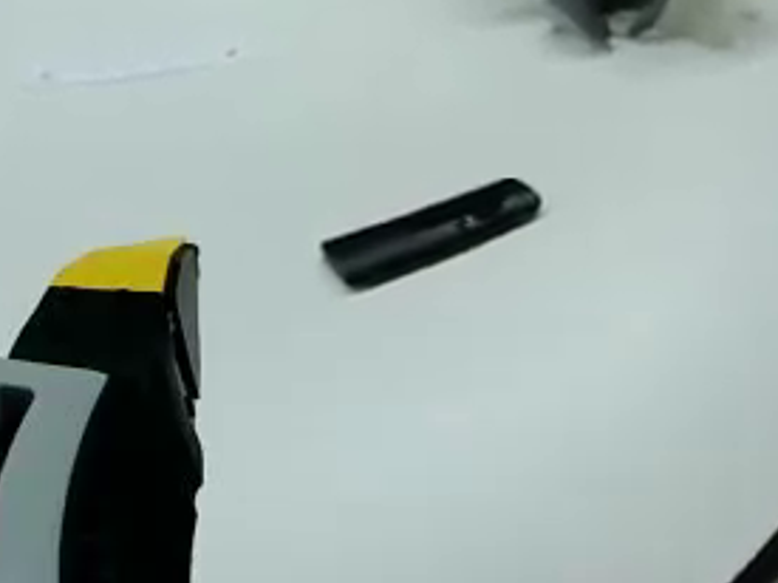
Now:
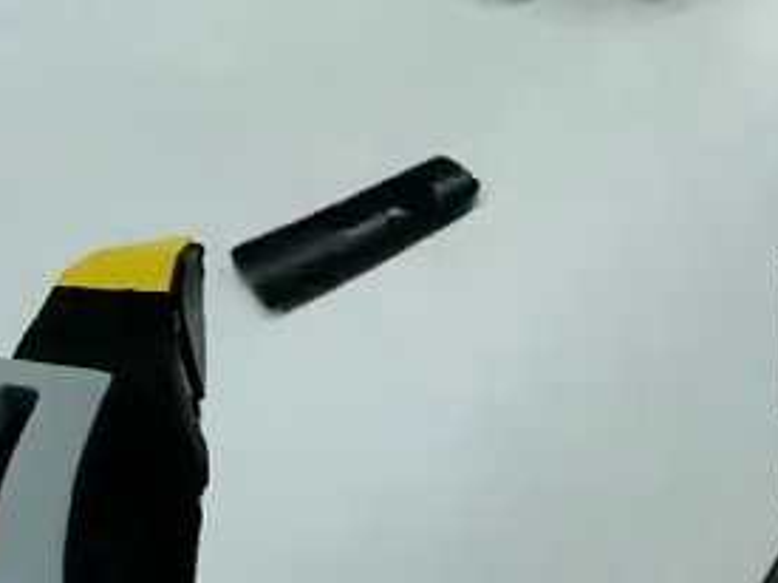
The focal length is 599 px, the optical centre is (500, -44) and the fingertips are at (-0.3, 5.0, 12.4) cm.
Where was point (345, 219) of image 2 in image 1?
[423, 223]
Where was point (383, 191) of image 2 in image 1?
[457, 203]
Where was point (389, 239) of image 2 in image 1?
[458, 240]
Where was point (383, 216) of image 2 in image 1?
[456, 221]
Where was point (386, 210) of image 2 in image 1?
[458, 217]
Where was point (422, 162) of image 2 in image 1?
[494, 183]
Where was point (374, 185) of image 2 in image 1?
[450, 199]
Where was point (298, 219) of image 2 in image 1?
[383, 222]
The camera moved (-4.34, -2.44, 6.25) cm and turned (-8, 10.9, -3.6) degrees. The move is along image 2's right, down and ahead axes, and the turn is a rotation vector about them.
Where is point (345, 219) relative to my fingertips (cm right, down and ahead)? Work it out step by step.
In image 1: (423, 223)
Lens distortion: large, but it mostly cancels out here
Without the rotation = (423, 223) rotated by (8, -10.9, 3.6) degrees = (296, 129)
Disparity in y = 129 − 219 = -90 px
Pixels from centre = 129 − (-44) = 173 px
Depth = (focal length × move down − pixels from centre × move ahead) / disparity = (599 × (-2.44) − 173 × 6.25) / (-90) = (-1461.56 − 1081.25) / (-90) = -2542.81 / (-90) = 28.3 cm
Right of the camera ≈ -8.0 cm
Down from the camera ≈ 13.6 cm
Offset = (right, down, depth) − fingertips = (-8.0, 13.6, 28.3) − (-0.3, 5.0, 12.4) = (-7.7, 8.6, 15.9) cm
Is that point where the fingertips would close? no
